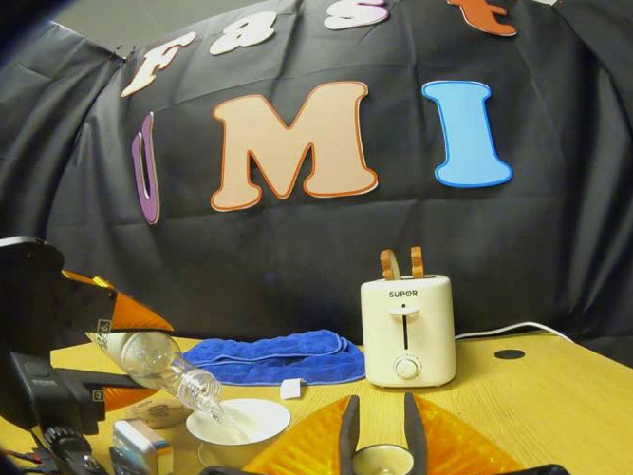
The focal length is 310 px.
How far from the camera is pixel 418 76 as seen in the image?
641 mm

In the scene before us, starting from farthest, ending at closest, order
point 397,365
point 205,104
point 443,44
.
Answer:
point 205,104
point 443,44
point 397,365

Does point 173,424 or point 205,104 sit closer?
point 173,424

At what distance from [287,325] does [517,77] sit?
934 millimetres

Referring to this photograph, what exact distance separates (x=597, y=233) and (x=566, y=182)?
0.146 m

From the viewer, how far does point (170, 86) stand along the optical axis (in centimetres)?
84.3

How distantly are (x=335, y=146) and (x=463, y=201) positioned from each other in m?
0.317

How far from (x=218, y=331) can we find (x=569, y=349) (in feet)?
2.681

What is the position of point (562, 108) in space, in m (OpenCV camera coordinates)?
(0.559, -0.388, 0.489)

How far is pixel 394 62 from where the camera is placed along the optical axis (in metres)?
0.663

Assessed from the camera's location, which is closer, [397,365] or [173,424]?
[173,424]

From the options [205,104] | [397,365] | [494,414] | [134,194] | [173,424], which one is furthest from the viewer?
[134,194]

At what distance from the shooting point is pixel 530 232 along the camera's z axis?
512 mm

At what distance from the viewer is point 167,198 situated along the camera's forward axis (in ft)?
2.508

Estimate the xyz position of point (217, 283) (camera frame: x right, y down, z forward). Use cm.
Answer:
(-25.6, 12.5, 73.7)

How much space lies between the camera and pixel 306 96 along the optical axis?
703mm

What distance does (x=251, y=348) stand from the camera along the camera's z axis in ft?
1.845

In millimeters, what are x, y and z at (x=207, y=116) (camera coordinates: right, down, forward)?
(-324, -384, 753)

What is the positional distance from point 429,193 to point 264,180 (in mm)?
377

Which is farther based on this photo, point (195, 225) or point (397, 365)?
point (195, 225)

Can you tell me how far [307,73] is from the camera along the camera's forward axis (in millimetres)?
723

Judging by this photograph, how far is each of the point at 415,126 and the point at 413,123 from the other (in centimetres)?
1.3

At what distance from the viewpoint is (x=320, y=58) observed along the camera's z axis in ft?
2.378
